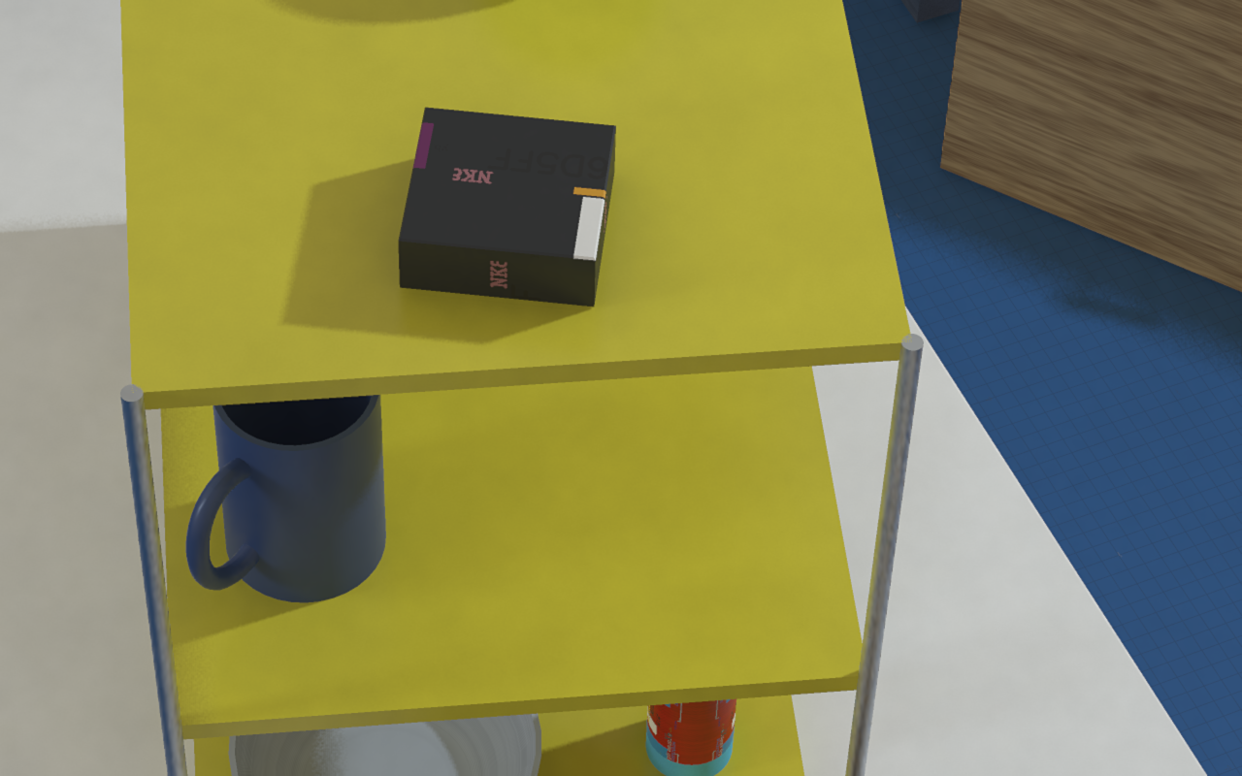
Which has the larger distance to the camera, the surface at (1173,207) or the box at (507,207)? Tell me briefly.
That would be the surface at (1173,207).
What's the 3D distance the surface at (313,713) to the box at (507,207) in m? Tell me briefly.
Straight line: 0.28 metres.
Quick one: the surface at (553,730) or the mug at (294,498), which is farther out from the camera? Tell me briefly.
The surface at (553,730) is more distant.
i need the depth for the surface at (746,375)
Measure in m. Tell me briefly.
Roughly 1.72 metres.
